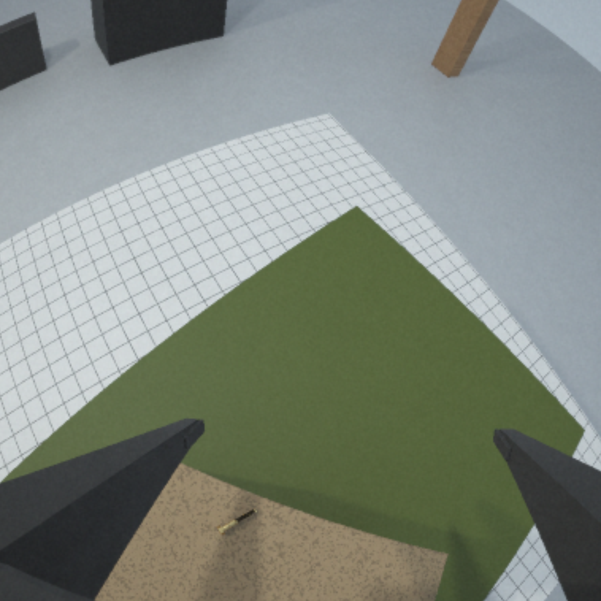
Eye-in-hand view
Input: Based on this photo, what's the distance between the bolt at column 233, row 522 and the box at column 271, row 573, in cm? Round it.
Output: 3 cm
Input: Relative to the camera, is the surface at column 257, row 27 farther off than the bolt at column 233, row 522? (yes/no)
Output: yes
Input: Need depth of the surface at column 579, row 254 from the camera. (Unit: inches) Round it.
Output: 55 in
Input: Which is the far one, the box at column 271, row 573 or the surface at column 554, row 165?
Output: the surface at column 554, row 165
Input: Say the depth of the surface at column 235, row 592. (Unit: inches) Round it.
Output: 7 in
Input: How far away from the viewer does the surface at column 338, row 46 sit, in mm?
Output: 1833 mm
